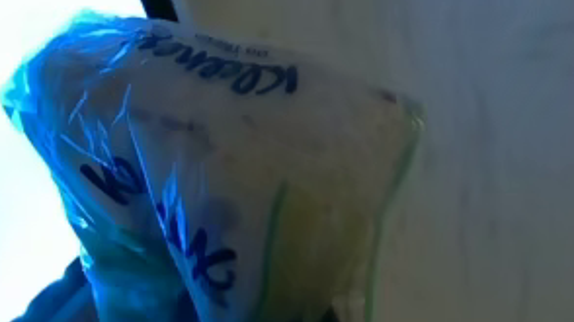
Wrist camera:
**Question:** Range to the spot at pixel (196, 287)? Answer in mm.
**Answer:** 79 mm

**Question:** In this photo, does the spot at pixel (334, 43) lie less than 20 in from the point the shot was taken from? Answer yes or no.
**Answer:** yes

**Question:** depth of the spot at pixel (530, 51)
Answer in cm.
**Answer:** 16.9 cm

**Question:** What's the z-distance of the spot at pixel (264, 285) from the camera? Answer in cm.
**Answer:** 7.7 cm

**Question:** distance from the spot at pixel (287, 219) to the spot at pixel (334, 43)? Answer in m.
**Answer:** 0.116 m

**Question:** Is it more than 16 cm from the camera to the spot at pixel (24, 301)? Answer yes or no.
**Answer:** no

